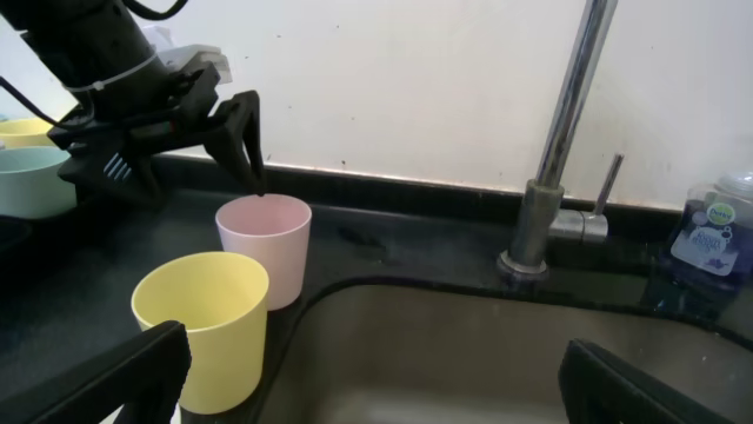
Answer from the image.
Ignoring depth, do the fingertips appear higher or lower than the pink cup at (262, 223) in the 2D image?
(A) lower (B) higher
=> A
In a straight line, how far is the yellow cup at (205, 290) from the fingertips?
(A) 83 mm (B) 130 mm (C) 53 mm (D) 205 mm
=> D
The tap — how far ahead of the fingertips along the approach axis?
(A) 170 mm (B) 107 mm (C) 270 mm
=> C
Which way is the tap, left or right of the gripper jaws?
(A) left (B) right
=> B
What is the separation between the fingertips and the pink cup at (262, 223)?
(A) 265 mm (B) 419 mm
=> A
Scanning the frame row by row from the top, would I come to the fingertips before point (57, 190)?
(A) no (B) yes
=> A
